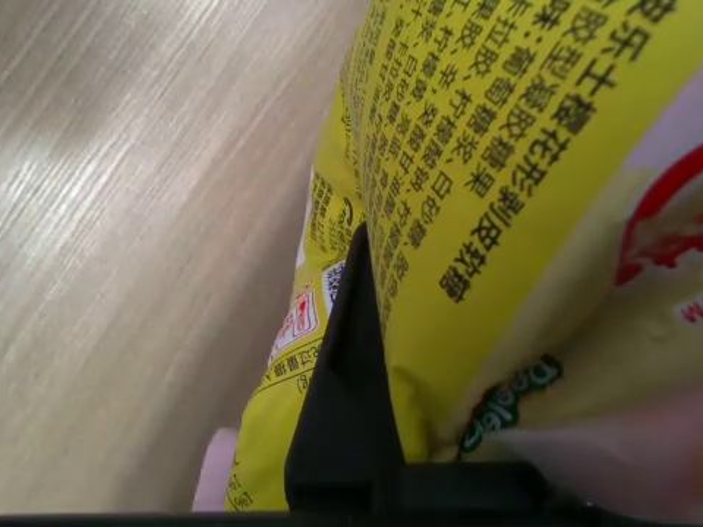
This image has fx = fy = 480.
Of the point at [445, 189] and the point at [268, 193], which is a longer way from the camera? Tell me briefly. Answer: The point at [268, 193] is more distant.
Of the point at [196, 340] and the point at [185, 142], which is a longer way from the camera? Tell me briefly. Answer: The point at [196, 340] is more distant.
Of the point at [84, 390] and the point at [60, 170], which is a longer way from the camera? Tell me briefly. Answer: The point at [84, 390] is more distant.
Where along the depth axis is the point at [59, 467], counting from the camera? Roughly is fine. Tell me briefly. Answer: I'd say 36 centimetres.
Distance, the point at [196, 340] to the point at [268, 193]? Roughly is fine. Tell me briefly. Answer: Around 14 centimetres, point to point.
